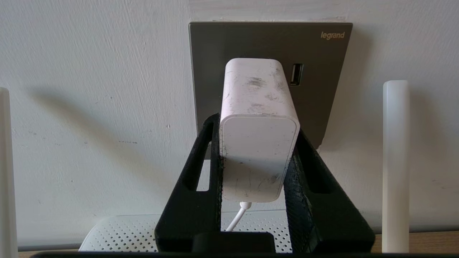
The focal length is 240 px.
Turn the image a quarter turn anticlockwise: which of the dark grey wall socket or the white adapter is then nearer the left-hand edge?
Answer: the dark grey wall socket
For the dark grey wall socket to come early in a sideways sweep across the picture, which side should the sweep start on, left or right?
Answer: right
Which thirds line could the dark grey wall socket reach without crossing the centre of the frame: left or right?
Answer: right
